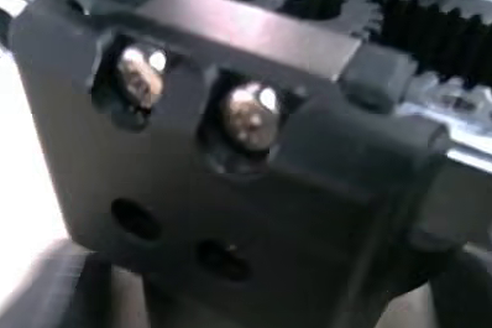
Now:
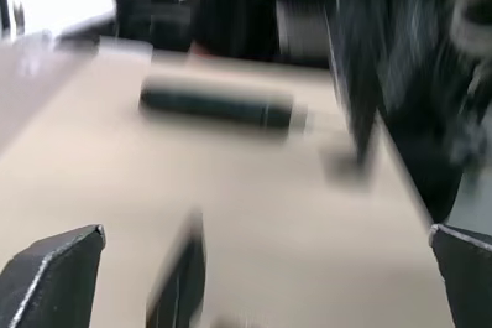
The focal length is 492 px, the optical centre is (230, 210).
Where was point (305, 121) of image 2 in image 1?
out of view
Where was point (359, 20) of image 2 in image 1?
out of view
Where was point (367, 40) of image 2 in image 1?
out of view
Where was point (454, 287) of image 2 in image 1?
on the gripper
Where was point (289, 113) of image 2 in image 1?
out of view
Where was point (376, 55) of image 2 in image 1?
out of view
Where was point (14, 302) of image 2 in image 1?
on the gripper
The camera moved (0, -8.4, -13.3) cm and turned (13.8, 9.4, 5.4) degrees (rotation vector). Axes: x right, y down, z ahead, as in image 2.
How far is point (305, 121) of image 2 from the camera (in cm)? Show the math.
Same point in image 1: out of view, so can't triangulate
Estimated depth: about 58.0 cm
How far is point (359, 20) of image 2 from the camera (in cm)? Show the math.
Same point in image 1: out of view, so can't triangulate
Estimated depth: about 21.5 cm
